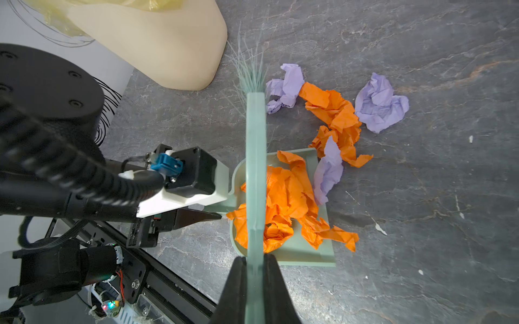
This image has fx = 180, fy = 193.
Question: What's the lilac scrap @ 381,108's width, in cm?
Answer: 7 cm

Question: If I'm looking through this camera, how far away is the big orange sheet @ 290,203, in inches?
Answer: 9 in

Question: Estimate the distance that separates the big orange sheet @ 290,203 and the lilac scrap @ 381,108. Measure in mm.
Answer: 183 mm

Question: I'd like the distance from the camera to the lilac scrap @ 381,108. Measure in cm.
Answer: 26 cm

